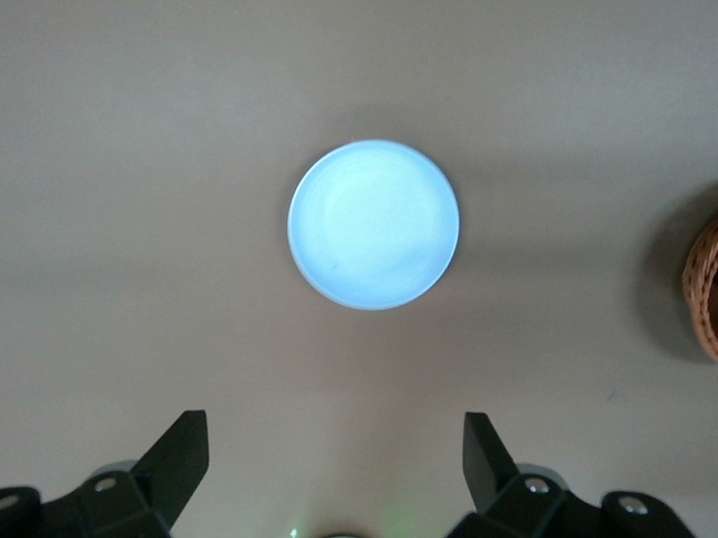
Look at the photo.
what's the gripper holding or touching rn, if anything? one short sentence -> The gripper isn't holding or touching anything visible.
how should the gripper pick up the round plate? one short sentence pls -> Grip it gently by the rim and keep it level as you lift.
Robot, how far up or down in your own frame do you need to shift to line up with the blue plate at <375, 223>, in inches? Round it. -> Up 4 inches
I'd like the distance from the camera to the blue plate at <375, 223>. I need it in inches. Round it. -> Roughly 21 inches
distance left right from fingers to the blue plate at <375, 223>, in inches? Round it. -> Right 1 inch
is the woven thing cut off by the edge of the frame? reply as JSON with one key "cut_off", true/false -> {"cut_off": true}
